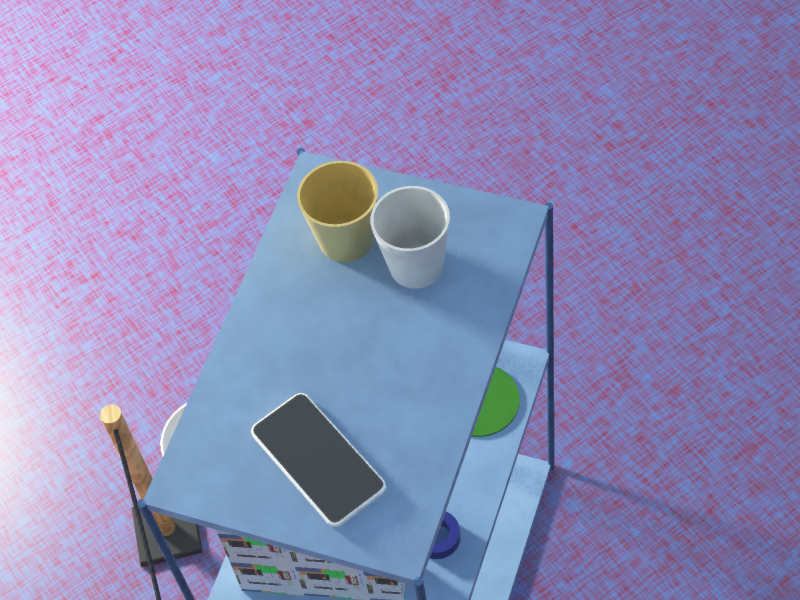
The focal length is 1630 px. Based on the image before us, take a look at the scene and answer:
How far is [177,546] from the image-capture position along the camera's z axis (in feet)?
7.58

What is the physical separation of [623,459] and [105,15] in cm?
125.0

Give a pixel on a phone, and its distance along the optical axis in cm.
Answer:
[318,459], 164.8 cm

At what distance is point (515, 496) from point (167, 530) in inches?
19.55

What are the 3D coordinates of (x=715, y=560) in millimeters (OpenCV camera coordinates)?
(436, 360, 2249)

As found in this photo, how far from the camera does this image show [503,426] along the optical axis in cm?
201.1

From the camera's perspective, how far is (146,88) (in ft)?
9.17

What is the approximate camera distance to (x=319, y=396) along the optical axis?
1.70 meters

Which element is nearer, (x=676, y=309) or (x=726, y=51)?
(x=676, y=309)

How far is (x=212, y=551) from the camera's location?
7.609 feet

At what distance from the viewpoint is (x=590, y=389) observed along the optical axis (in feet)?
7.90

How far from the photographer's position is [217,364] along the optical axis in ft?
5.67

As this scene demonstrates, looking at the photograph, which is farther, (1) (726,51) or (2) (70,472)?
(1) (726,51)

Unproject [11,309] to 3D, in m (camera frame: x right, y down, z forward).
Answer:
(-0.614, 0.015, 2.572)

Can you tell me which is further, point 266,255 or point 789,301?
point 789,301

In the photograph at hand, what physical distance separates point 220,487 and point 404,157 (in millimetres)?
1120

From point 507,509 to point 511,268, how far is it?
63.1 centimetres

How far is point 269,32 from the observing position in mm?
2841
